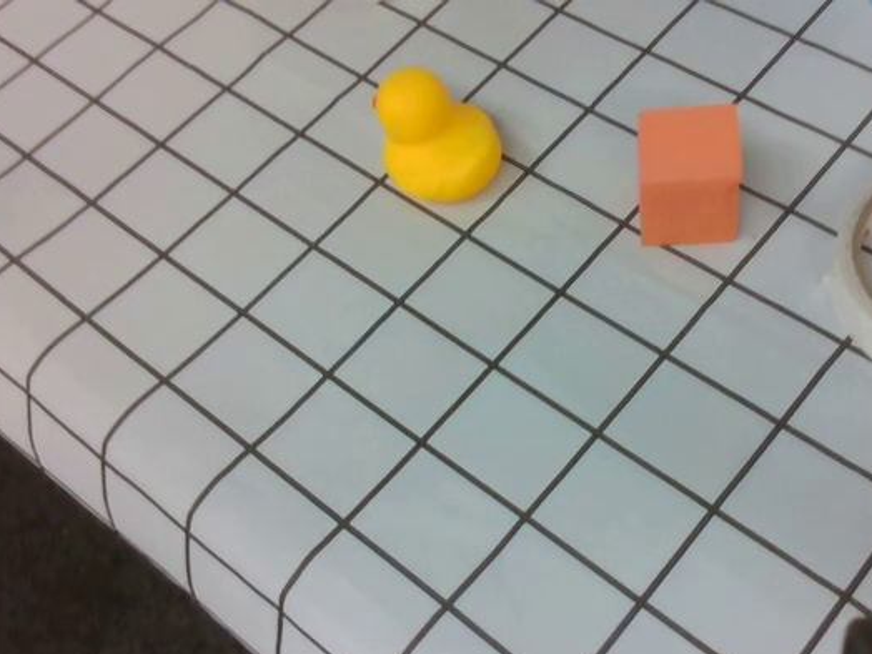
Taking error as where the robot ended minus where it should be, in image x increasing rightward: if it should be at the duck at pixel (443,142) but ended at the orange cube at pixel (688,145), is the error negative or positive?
Positive.
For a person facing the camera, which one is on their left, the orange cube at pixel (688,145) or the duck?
The orange cube.
